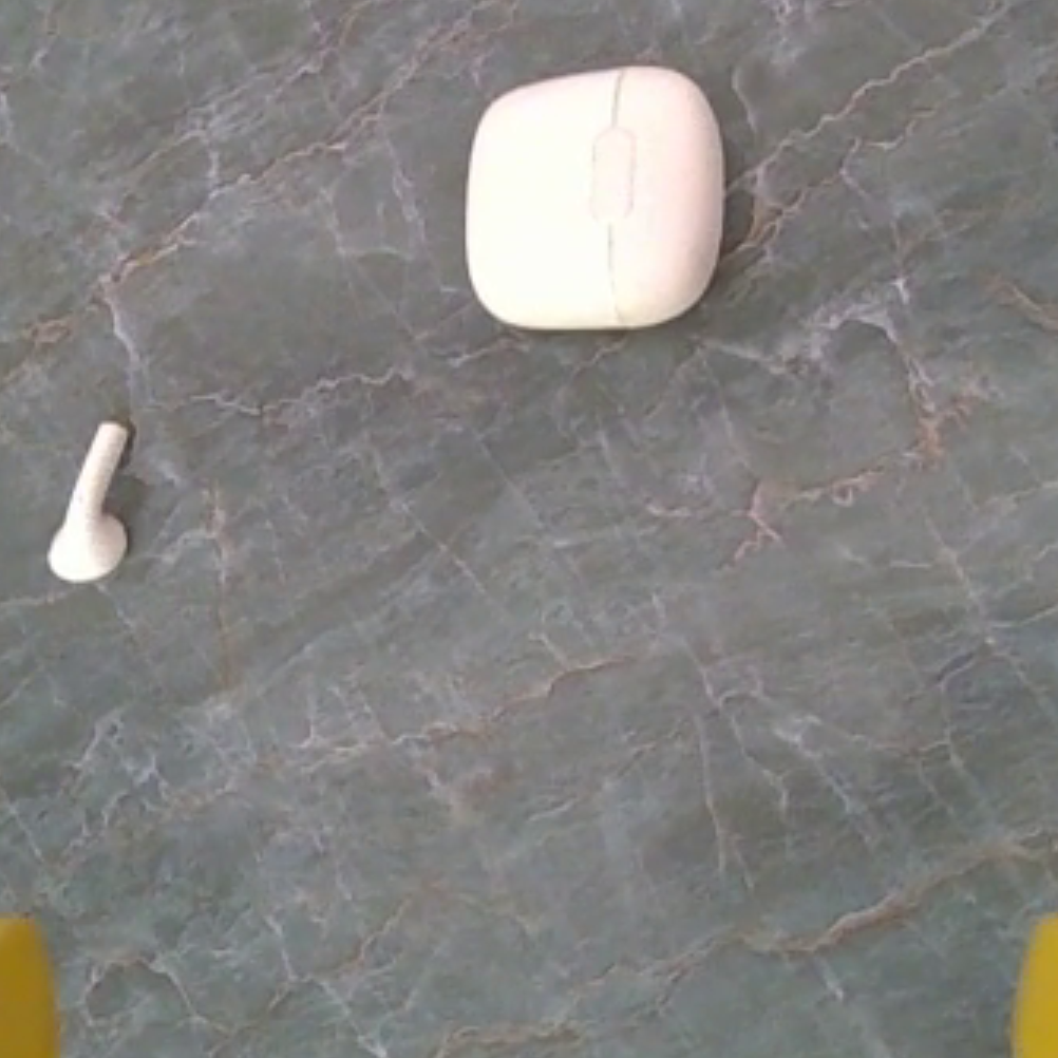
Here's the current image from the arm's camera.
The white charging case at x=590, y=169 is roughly five centimetres across.
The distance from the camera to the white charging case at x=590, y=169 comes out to twenty-one centimetres.
